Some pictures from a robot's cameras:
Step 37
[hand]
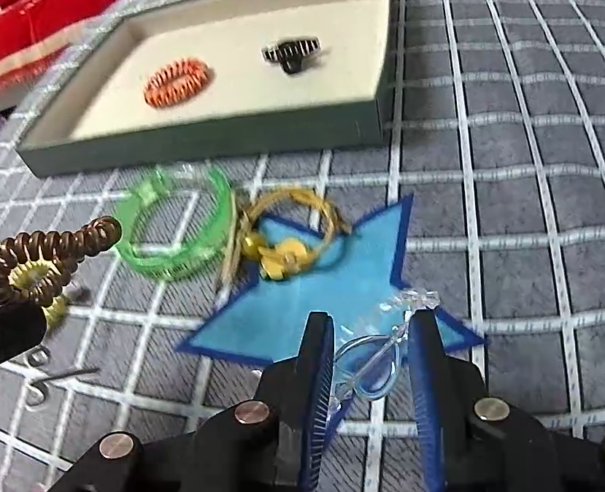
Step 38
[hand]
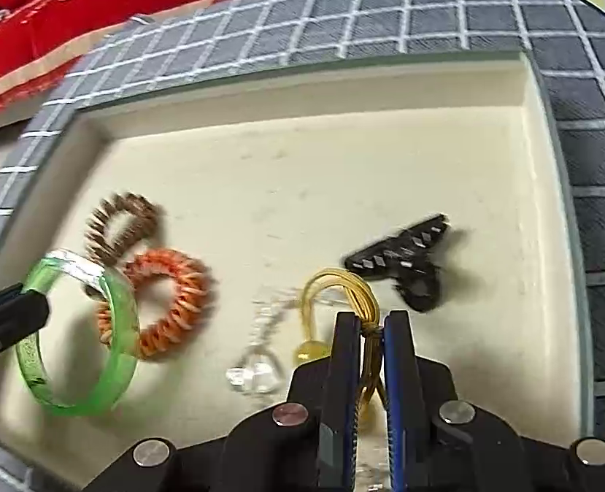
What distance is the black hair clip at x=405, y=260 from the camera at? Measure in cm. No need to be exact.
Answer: 16
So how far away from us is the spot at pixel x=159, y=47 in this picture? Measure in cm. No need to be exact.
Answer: 36
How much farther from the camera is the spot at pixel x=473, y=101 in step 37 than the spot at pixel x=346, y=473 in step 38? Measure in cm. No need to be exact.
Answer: 18
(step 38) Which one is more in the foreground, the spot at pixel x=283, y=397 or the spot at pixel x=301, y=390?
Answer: spot at pixel x=301, y=390
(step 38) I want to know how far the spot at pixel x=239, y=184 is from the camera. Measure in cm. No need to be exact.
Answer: 23
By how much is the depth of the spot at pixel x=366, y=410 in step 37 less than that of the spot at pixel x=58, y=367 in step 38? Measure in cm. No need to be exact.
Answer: 3
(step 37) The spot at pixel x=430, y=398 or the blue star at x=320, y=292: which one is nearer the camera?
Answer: spot at pixel x=430, y=398
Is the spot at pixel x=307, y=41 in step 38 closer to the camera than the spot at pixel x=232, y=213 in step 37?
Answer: No
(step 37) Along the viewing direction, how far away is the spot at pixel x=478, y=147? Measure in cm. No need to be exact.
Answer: 23
